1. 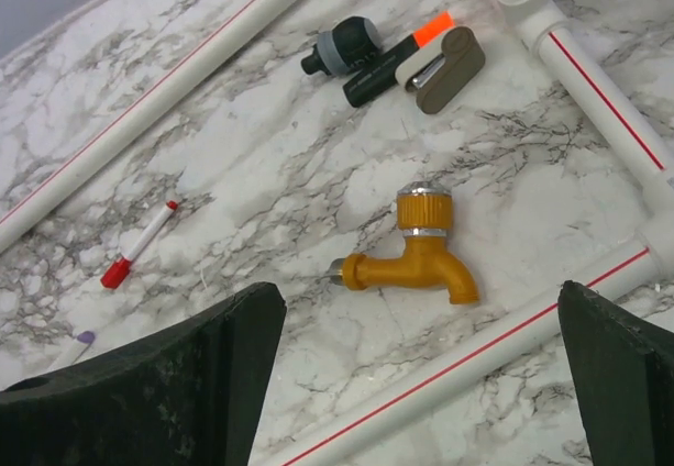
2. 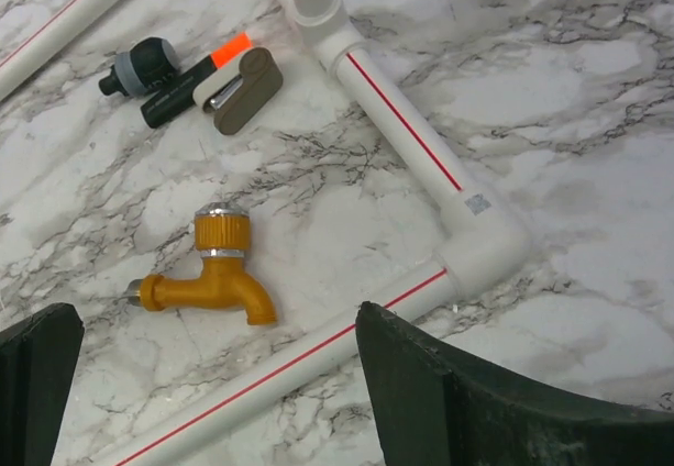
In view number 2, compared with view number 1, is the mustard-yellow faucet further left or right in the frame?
Left.
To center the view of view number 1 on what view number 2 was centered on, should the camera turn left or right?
Right.
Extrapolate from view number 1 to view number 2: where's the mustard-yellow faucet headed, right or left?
Left.
